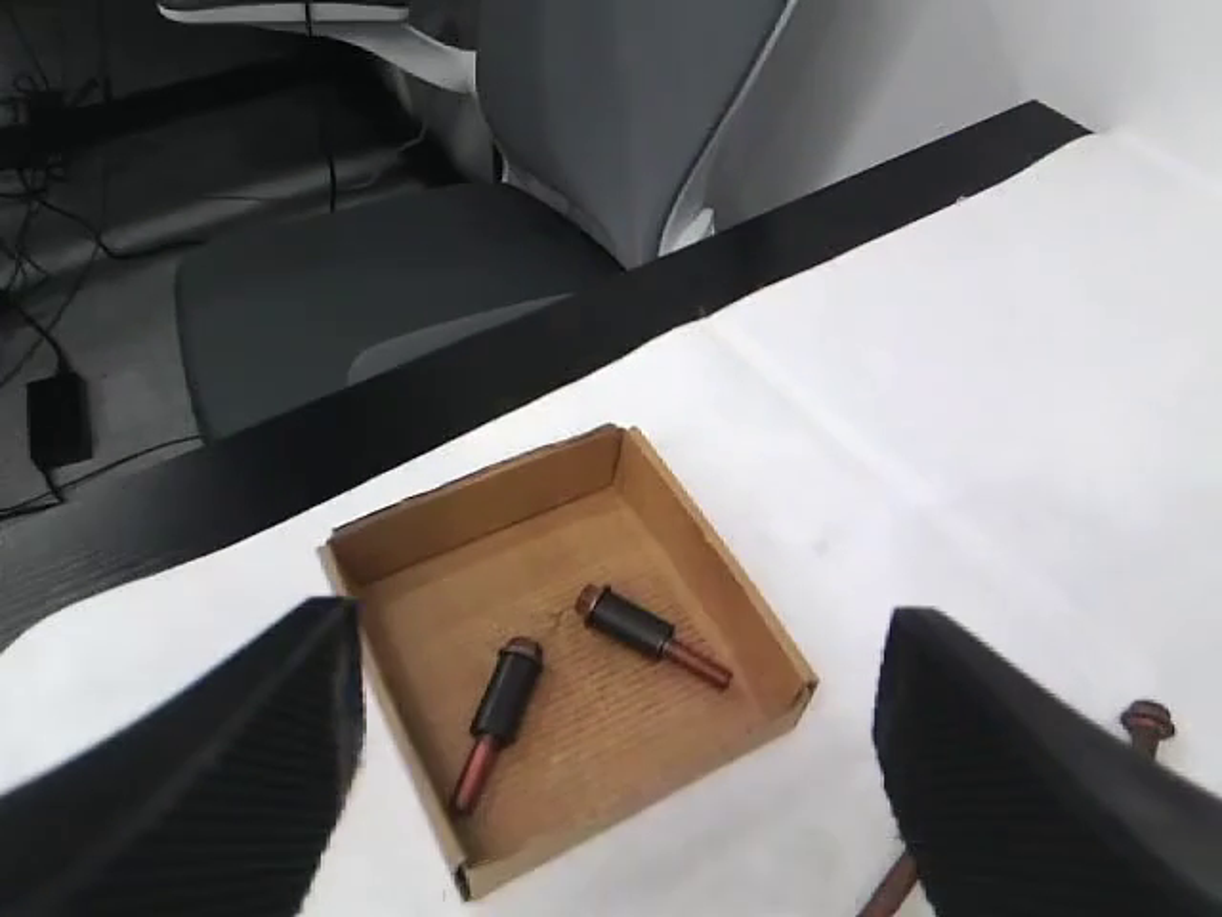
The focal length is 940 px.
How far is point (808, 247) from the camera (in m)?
0.611
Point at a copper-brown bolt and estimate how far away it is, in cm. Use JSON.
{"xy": [1148, 725], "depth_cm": 39.0}
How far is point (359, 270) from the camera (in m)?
1.019
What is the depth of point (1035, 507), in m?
0.475
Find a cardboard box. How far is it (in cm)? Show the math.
Position in the image: (482, 562)
Edge pixels: (481, 473), (647, 805)
Size in the image = √((647 − 481)² + (805 − 473)²) = 371 px
True size ≈ 15.8 cm
Distance from the camera = focal length × true size / size in the image = 940 × 15.8 / 371 = 40.0 cm
